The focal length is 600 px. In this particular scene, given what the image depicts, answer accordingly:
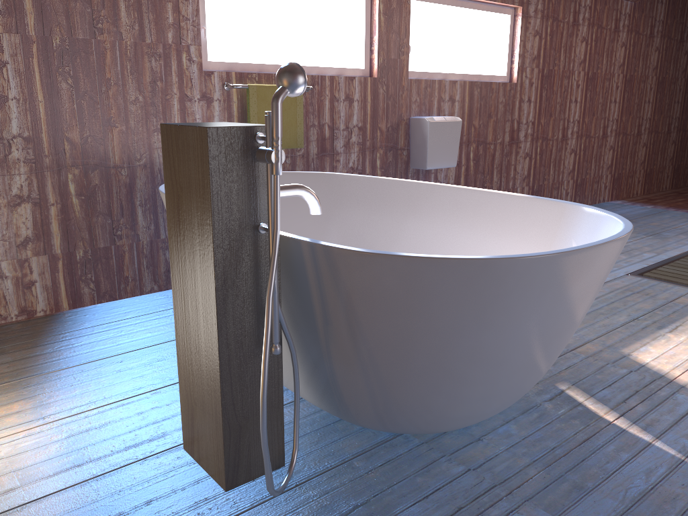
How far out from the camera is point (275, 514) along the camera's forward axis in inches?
59.3

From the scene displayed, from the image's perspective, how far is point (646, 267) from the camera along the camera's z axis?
380 centimetres

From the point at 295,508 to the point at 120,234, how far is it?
2.00 meters

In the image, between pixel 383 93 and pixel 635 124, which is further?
pixel 635 124

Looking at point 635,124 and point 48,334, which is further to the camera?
point 635,124

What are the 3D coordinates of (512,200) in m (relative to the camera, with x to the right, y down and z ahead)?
(0.68, -0.23, 2.40)

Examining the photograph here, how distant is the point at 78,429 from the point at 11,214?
1.31 meters

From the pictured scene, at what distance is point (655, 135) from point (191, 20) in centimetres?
560

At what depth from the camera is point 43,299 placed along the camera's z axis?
114 inches

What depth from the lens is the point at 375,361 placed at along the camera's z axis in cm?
163

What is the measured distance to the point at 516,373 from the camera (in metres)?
1.71

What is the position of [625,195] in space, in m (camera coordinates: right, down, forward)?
(3.08, -0.68, 6.52)

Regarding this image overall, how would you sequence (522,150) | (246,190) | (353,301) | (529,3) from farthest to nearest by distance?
(522,150)
(529,3)
(353,301)
(246,190)

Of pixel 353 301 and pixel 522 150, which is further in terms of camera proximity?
pixel 522 150

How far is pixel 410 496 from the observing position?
158 centimetres

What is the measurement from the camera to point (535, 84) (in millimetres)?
5057

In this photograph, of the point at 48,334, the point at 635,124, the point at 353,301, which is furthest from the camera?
the point at 635,124

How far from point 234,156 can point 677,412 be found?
66.6 inches

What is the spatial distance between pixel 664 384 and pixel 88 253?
104 inches

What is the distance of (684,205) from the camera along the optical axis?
20.0 ft

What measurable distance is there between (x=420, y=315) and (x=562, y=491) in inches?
24.8

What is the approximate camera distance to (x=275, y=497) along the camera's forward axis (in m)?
1.57

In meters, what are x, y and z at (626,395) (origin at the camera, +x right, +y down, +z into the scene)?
(1.01, 0.49, 2.13)
